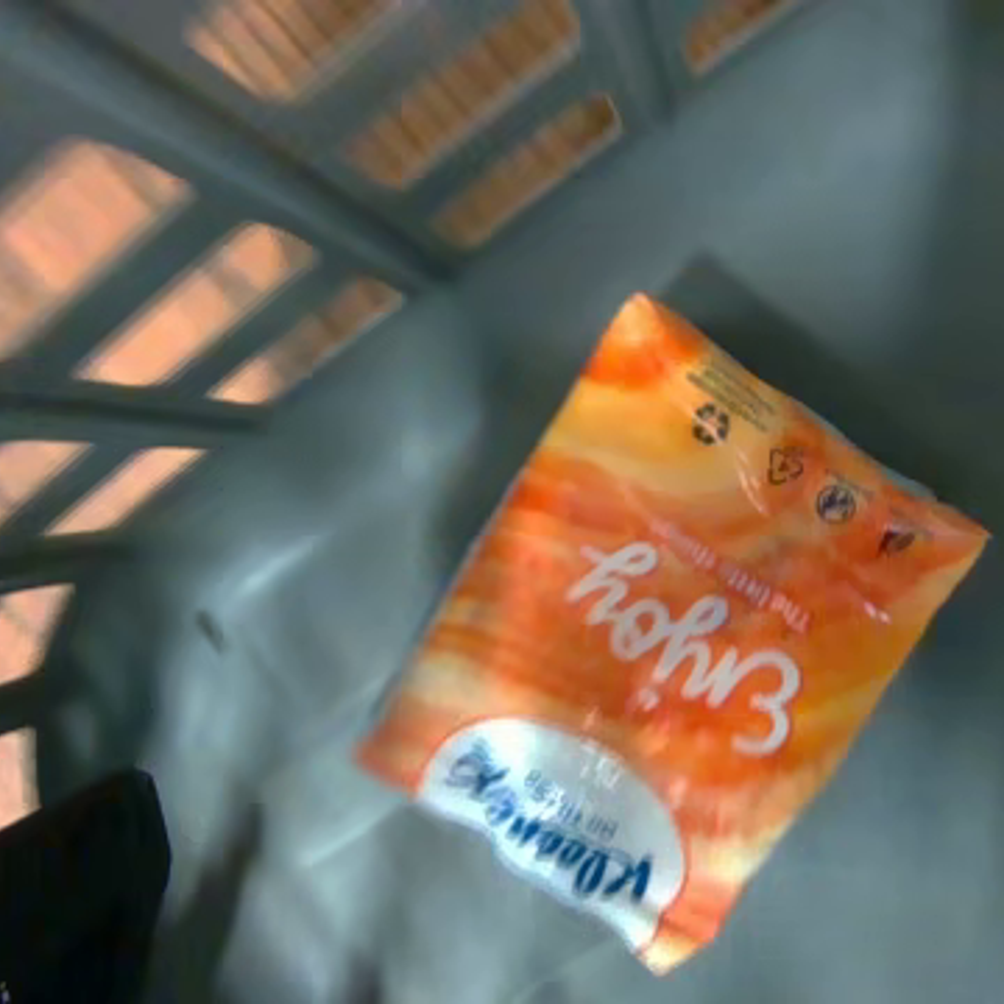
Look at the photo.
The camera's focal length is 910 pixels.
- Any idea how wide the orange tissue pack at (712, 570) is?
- About 51 millimeters
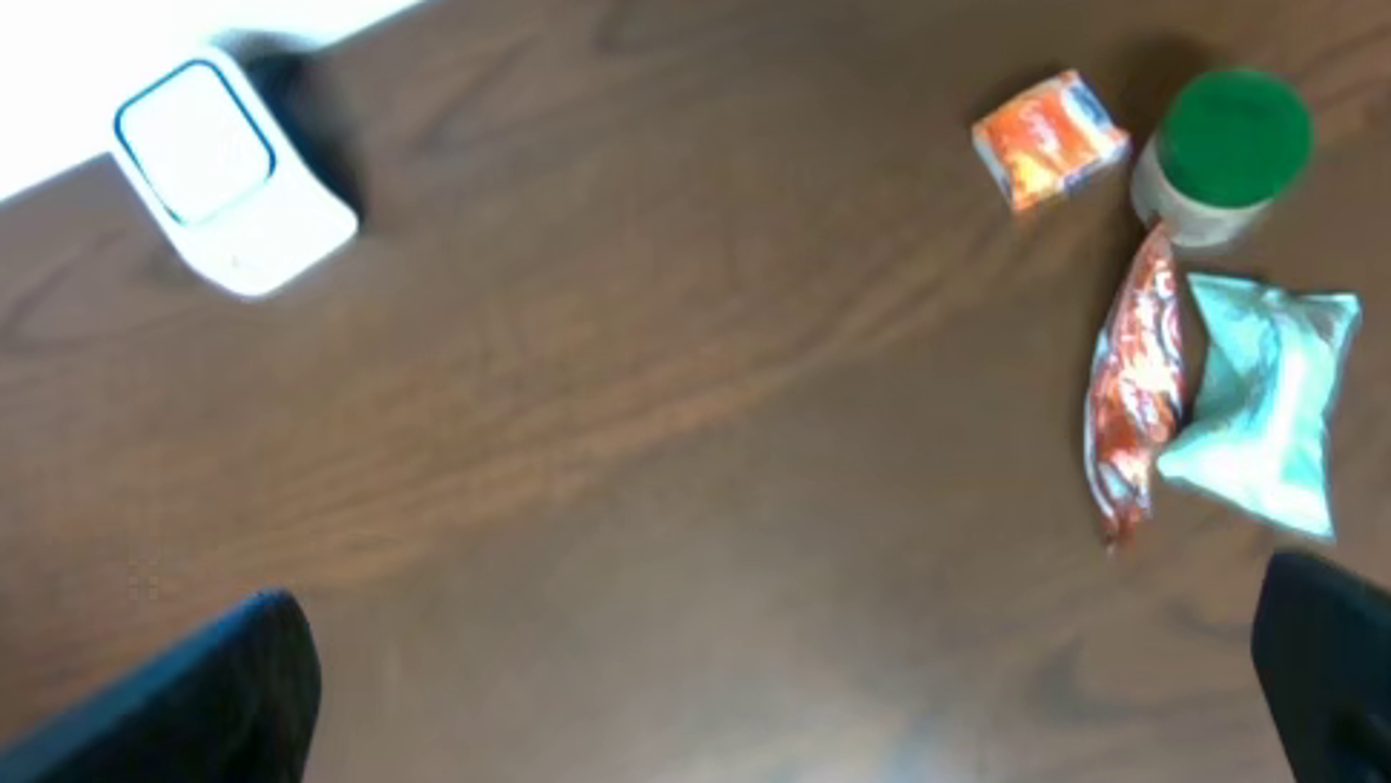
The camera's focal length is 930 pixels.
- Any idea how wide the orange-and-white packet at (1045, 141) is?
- About 69 millimeters
